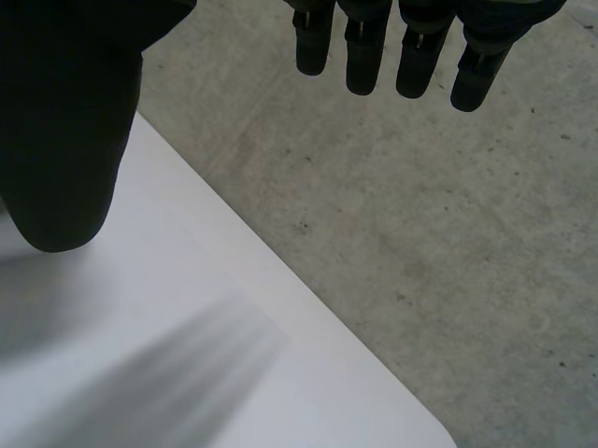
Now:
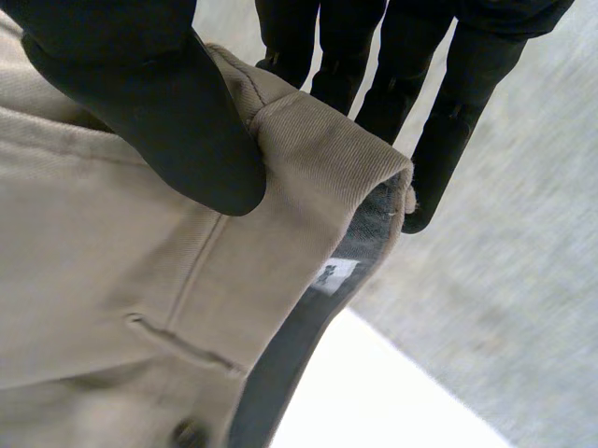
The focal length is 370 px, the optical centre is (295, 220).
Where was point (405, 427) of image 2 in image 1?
[339, 352]
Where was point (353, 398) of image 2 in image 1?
[290, 318]
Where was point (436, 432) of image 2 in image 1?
[369, 360]
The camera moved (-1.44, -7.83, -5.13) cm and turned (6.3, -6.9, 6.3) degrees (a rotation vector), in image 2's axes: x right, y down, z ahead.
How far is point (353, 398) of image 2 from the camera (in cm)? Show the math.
Same point in image 1: (290, 318)
Lens distortion: small
Corrected for the turn = (290, 318) rotated by (-6.3, 6.9, -6.3) degrees = (349, 361)
Parallax in y = 361 − 398 = -37 px
Pixels from centre = 361 − 220 = 141 px
Depth = (focal length × move down − pixels from centre × move ahead) ÷ parallax = (370 × (-7.83) − 141 × (-5.13)) ÷ (-37) = (-2897.1 − (-723.33)) ÷ (-37) = -2173.77 ÷ (-37) = 58.8 cm
